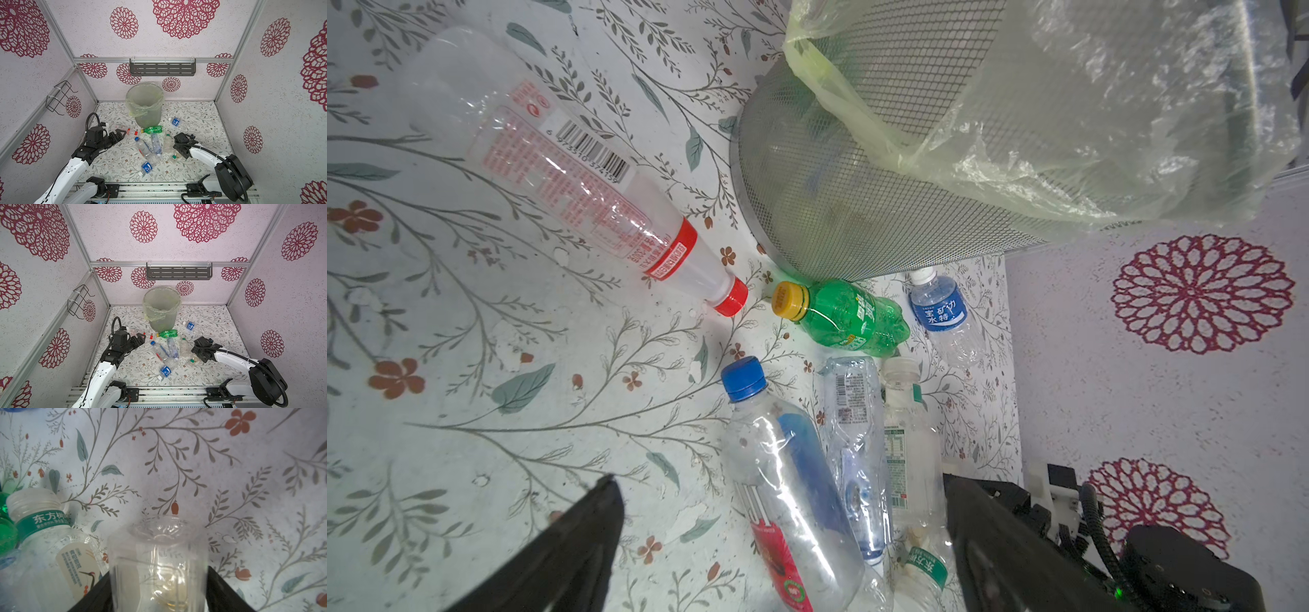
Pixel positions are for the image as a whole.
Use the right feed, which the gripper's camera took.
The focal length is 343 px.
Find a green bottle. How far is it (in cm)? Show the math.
Position in the image: (854, 317)
Opposite edges: (834, 347), (848, 282)
Span in the image = √((848 − 834)² + (347 − 282)²) = 66 px
True span ≈ 6.1 cm
Distance = focal length × true span ÷ span in the image = 343 × 6.1 ÷ 66 = 31.7 cm
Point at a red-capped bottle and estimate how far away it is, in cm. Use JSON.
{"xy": [556, 160], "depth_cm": 17.2}
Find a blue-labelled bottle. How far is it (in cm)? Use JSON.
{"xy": [938, 313], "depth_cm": 45.4}
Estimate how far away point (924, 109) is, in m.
0.169
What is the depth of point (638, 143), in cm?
26.2
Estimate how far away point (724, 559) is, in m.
0.254
